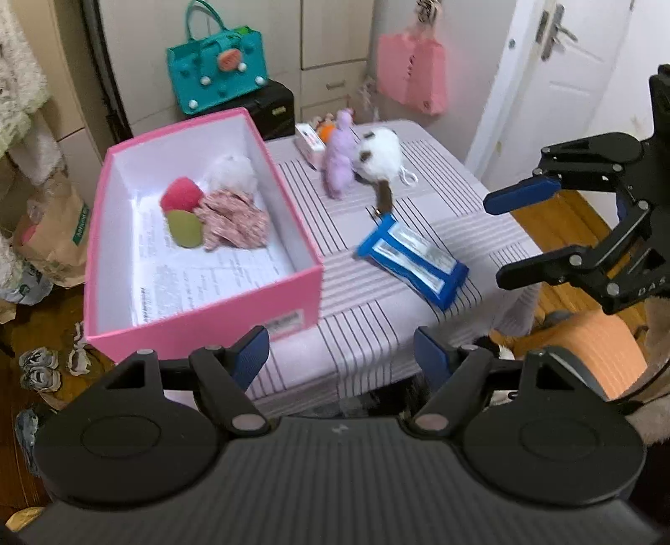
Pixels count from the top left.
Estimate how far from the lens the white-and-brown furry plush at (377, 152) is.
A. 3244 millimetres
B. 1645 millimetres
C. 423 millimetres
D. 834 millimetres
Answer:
C.
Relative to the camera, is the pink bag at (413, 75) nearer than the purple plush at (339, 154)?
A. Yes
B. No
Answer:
B.
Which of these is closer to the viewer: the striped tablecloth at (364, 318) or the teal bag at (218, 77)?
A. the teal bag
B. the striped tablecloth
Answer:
B.
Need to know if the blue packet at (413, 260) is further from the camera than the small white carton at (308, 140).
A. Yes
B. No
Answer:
B.
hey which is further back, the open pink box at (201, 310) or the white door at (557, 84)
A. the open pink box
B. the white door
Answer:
B.
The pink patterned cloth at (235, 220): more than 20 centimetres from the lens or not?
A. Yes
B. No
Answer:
A.
